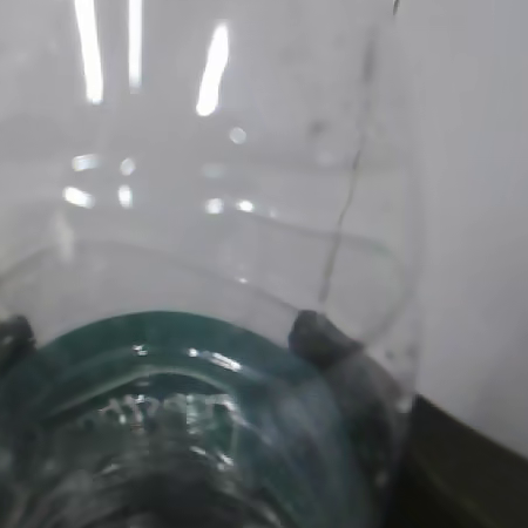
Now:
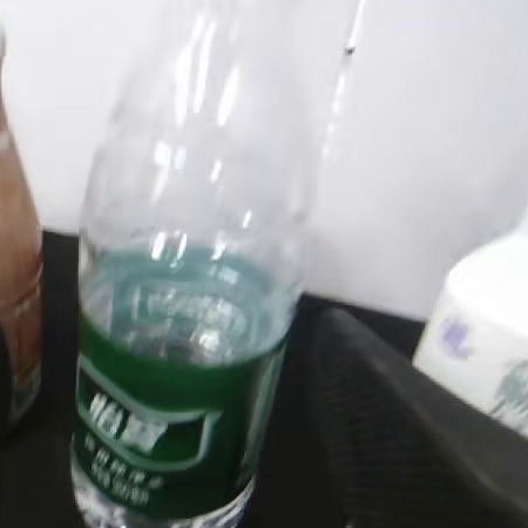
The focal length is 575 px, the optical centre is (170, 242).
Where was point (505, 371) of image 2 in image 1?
out of view
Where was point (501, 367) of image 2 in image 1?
out of view
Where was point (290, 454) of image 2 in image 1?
out of view
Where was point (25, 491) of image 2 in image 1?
out of view
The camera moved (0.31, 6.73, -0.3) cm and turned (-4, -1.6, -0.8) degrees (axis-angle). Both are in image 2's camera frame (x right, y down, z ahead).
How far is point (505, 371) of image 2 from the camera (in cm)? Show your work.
Match in image 1: out of view, so can't triangulate
Depth: about 14.0 cm
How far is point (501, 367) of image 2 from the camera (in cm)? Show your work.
Match in image 1: out of view, so can't triangulate
Depth: about 14.0 cm
